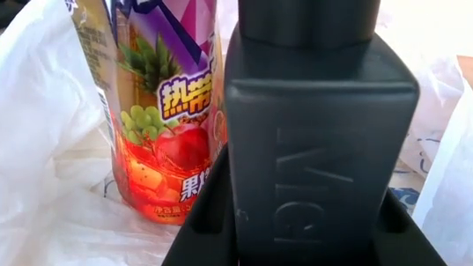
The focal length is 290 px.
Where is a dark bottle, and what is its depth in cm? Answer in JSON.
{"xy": [321, 86], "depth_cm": 5.1}
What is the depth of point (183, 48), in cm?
9.8
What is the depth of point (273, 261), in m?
0.077
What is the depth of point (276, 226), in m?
0.069
